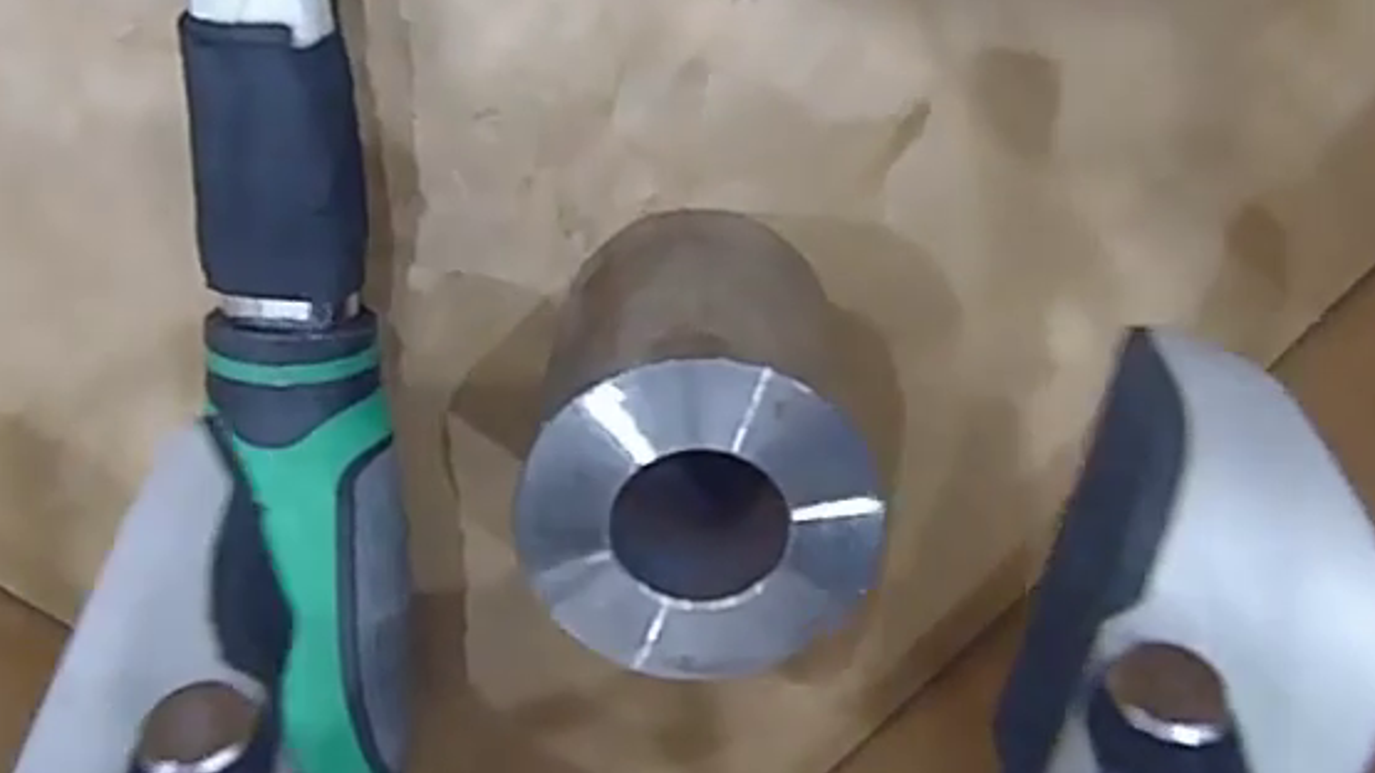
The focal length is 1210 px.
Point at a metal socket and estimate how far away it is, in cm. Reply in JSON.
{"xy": [699, 491], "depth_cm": 13.1}
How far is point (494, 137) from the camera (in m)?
0.157
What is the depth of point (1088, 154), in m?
0.162
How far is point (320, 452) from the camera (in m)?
0.154
